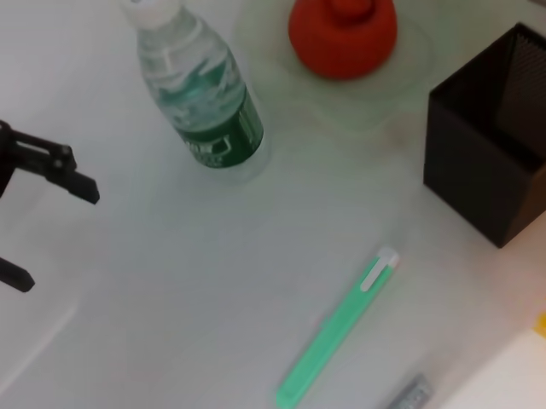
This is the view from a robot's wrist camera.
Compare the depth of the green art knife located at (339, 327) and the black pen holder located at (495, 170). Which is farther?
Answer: The green art knife.
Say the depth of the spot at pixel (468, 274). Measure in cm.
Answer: About 34.3 cm.
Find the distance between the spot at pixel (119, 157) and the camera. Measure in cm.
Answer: About 44.5 cm.
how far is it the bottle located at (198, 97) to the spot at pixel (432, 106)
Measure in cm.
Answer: About 13.8 cm.
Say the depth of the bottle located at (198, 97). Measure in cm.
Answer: About 31.6 cm.
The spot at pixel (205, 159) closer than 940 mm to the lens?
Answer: Yes.
